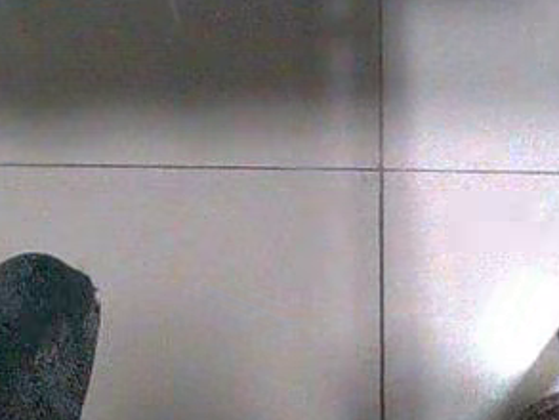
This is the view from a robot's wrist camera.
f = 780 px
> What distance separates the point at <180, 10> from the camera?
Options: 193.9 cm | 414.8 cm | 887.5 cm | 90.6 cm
90.6 cm
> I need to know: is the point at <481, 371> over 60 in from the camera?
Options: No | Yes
No
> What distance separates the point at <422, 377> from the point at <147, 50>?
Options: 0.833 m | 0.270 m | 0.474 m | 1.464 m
0.474 m
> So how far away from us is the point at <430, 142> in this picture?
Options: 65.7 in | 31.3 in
31.3 in
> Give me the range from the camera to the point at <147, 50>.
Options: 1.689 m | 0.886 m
0.886 m
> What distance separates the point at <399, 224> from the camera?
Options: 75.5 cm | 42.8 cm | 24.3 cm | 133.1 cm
75.5 cm
